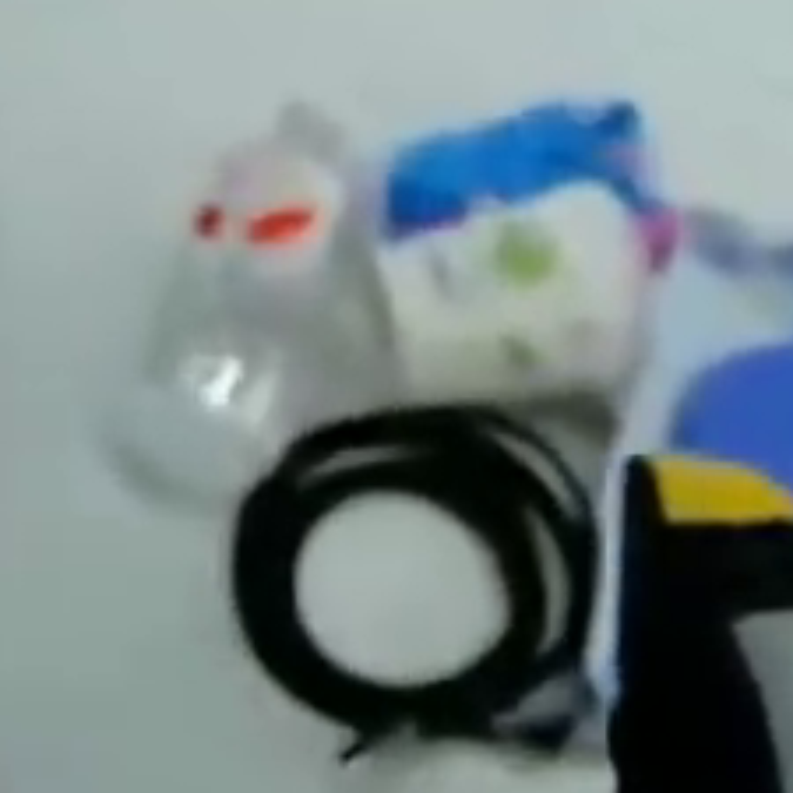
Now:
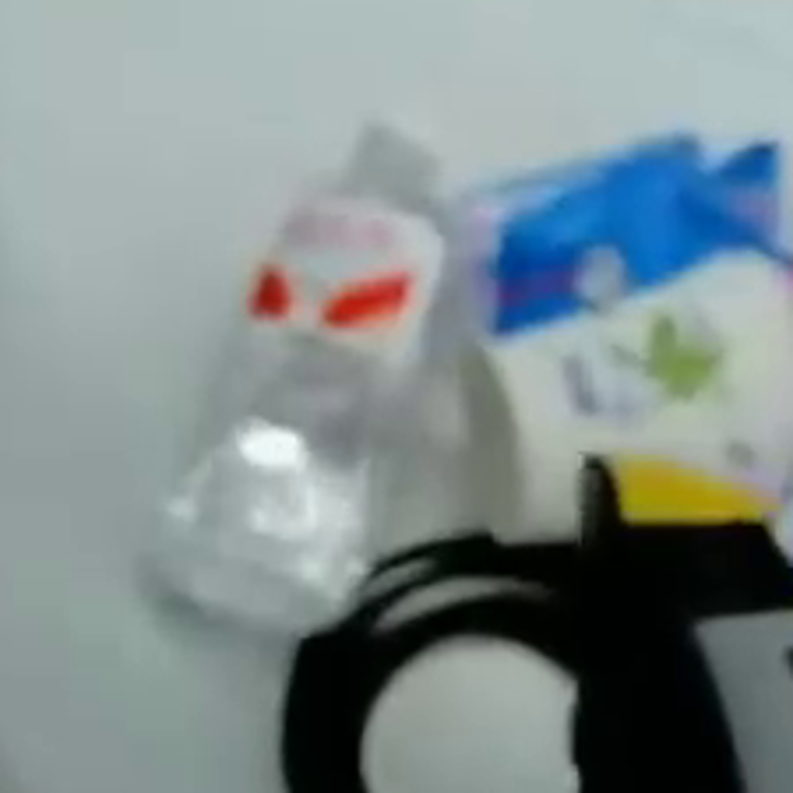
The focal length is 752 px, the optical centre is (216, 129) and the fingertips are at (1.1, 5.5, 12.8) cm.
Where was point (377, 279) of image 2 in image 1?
[289, 207]
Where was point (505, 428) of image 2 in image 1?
[387, 317]
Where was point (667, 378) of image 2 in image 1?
[512, 274]
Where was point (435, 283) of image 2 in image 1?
[336, 210]
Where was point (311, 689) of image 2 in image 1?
[253, 534]
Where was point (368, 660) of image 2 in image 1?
[296, 511]
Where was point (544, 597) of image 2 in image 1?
[435, 459]
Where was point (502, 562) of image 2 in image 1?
[400, 431]
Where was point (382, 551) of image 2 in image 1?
[303, 424]
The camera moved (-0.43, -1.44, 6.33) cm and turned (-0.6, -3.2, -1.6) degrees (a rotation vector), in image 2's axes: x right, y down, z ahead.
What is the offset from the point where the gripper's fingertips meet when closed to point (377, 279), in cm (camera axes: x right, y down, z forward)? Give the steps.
Same point in image 1: (289, 207)
Lens distortion: small
With the camera's turn undone = (289, 207) rotated by (0.6, 3.2, 1.6) degrees = (329, 202)
Shift in y = 202 - 279 = -77 px
Pixels from centre = 202 - 129 = 73 px
Depth = (focal length · move down - pixels from centre · move ahead) / shift = (752 · (-1.44) - 73 · 6.33) / (-77) = (-1082.88 - 462.09) / (-77) = -1544.97 / (-77) = 20.1 cm
Right of the camera ≈ 4.4 cm
Down from the camera ≈ 4.1 cm
Offset = (right, down, depth) - fingertips = (4.4, 4.1, 20.1) - (1.1, 5.5, 12.8) = (3.3, -1.4, 7.3) cm
Between the fingers? no
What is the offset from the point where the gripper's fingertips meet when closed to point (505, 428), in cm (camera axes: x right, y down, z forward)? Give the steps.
Same point in image 1: (387, 317)
Lens distortion: too large to triangulate
Depth ≈ 15.8 cm
Right of the camera ≈ 6.8 cm
Down from the camera ≈ 7.0 cm
Offset = (right, down, depth) - fingertips = (6.8, 7.0, 15.8) - (1.1, 5.5, 12.8) = (5.7, 1.5, 3.0) cm
Between the fingers? no
